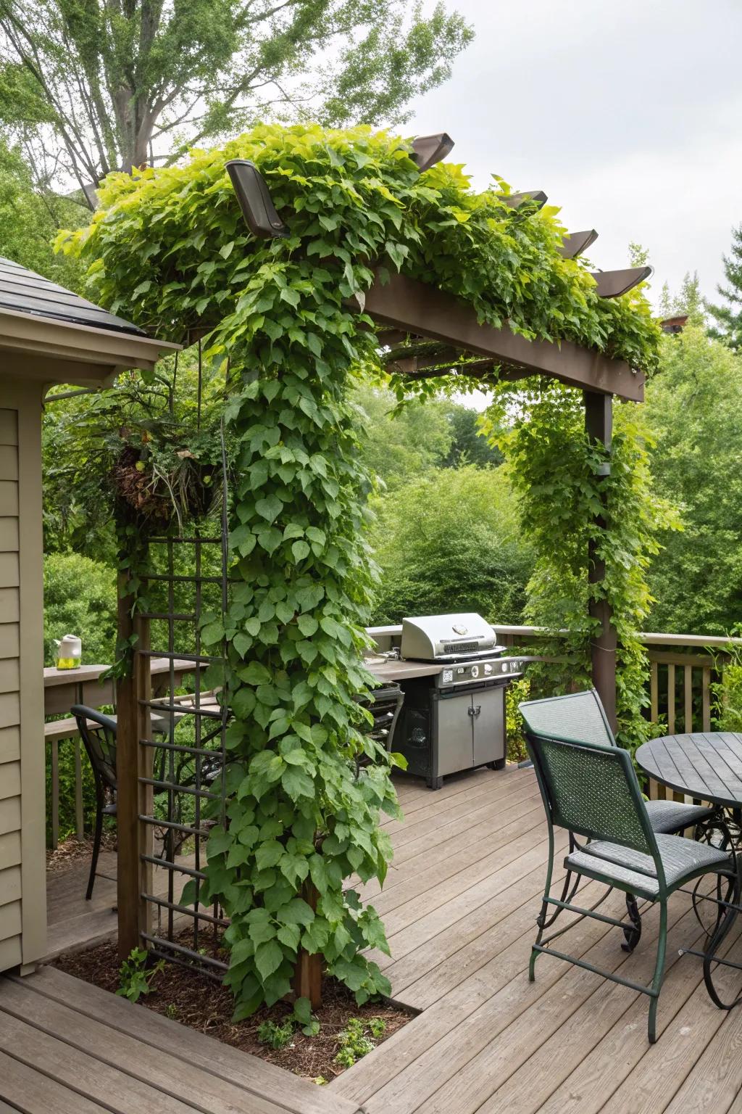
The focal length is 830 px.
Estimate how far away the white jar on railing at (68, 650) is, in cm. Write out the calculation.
Edge pixels: (68, 634), (68, 670)
Actual size: about 18.0 cm
Size in pixels = 670 - 634 = 36 px
Distance = focal length * actual size / size in pixels = 830 * 18.0 / 36 = 415.0 cm
